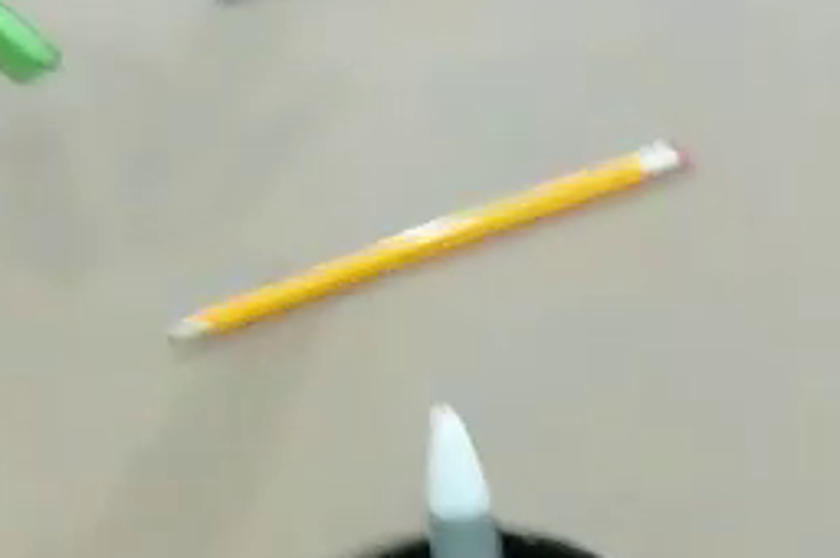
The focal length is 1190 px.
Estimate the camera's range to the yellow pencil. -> 38.6 centimeters.
